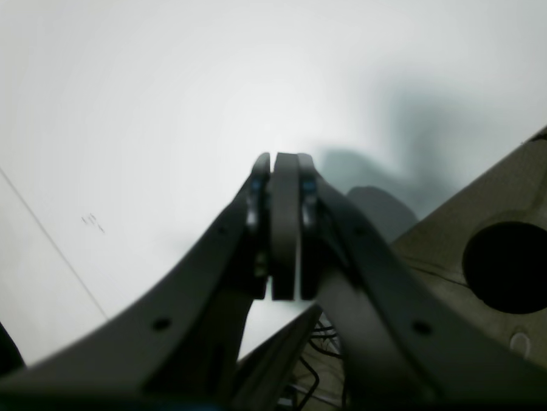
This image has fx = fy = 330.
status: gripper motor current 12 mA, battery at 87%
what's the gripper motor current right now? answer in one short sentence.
the gripper motor current is 12 mA.

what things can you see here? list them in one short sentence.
i can see a black gripper, a white surface, some dark cables and a round black shape on a grey-brown area.

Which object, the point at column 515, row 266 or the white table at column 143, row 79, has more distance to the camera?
point at column 515, row 266

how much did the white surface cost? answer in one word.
unknown

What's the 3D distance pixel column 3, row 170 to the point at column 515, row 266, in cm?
93.0

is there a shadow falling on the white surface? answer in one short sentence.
yes, there's a shadow on it.

